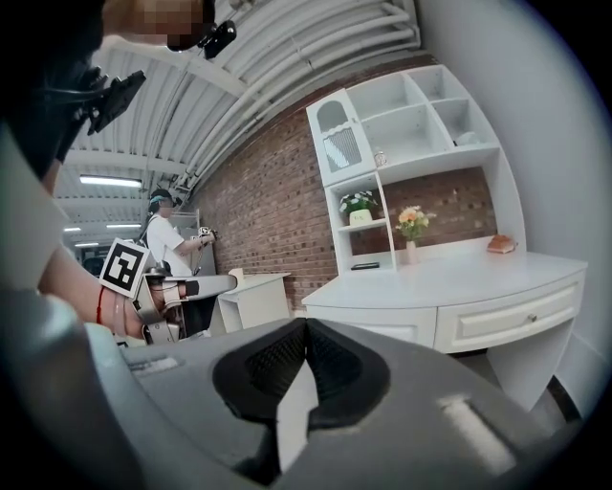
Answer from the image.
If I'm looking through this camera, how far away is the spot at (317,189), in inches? 45.2 inches.
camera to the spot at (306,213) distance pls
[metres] It's 1.215 metres away.
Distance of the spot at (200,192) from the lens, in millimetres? Somewhere near 2455 millimetres.
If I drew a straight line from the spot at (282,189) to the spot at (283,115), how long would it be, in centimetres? That's roughly 94.7 centimetres.
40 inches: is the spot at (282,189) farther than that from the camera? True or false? True
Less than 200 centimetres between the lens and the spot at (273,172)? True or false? True
